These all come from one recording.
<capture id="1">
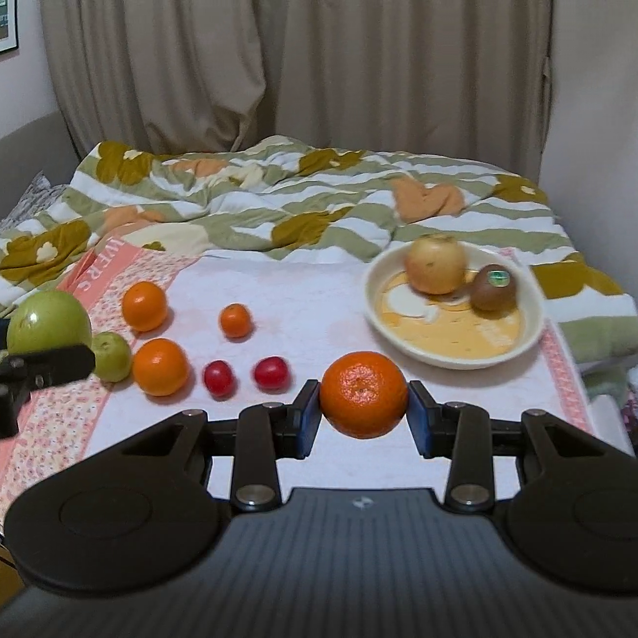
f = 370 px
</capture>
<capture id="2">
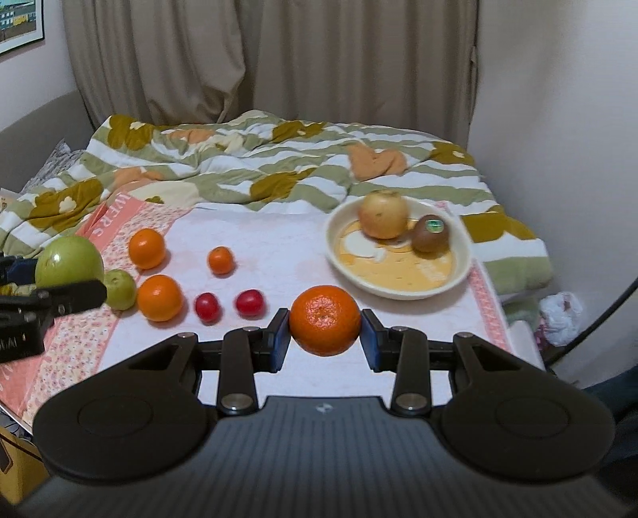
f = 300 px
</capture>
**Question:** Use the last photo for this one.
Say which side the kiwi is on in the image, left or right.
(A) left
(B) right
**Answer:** B

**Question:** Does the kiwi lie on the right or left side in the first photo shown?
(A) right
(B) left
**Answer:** A

